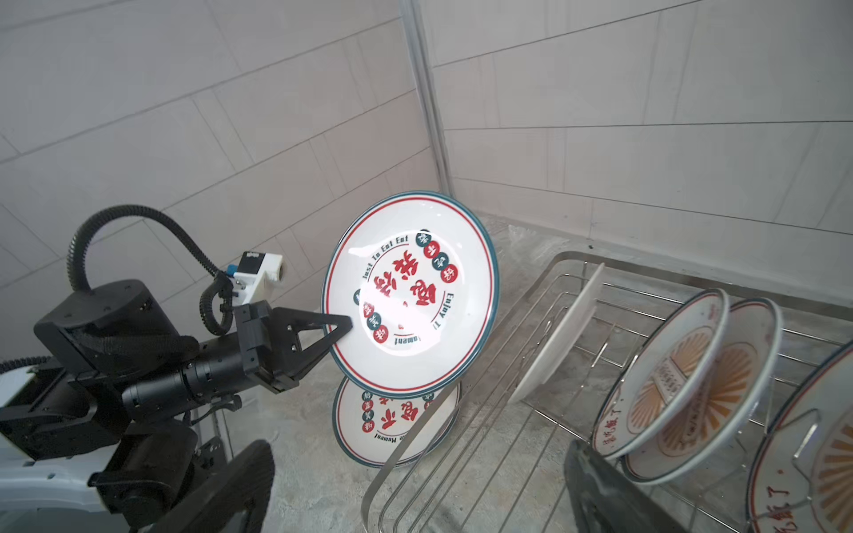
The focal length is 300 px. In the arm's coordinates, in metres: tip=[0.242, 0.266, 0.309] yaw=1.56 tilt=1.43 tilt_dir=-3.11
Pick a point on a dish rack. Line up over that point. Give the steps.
Dish rack: pixel (487, 483)
Where the gripper would land: below the image
Gap right in the image ~ 0.011 m
Gap up in the image ~ 0.111 m
Image right, in the arm's axes = (cos(yaw), sin(yaw)) = (cos(1.56), sin(1.56)) = (0.011, 1.000)
Image up, in the arm's axes = (-sin(yaw), cos(yaw)) = (-1.000, 0.011)
Move = gap right * image right + gap up * image up = 0.011 * (0.011, 1.000) + 0.111 * (-1.000, 0.011) = (-0.111, 0.012) m
Target = tip + move = (0.242, 0.266) + (-0.111, 0.012) = (0.131, 0.278) m
Distance to move = sqrt((-0.111)**2 + 0.012**2) = 0.112 m
Lined up before moving (within 0.02 m)? 0.112 >= 0.02, so no
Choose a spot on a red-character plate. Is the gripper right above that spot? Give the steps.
Red-character plate: pixel (413, 267)
Where the gripper would land: below the image
Gap right in the image ~ -0.015 m
Gap up in the image ~ 0.227 m
Image right, in the arm's axes = (cos(yaw), sin(yaw)) = (cos(1.56), sin(1.56)) = (0.011, 1.000)
Image up, in the arm's axes = (-sin(yaw), cos(yaw)) = (-1.000, 0.011)
Move = gap right * image right + gap up * image up = -0.015 * (0.011, 1.000) + 0.227 * (-1.000, 0.011) = (-0.227, -0.013) m
Target = tip + move = (0.242, 0.266) + (-0.227, -0.013) = (0.015, 0.253) m
Distance to move = sqrt((-0.227)**2 + (-0.013)**2) = 0.227 m
Lined up (within 0.02 m)? 0.227 >= 0.02, so no
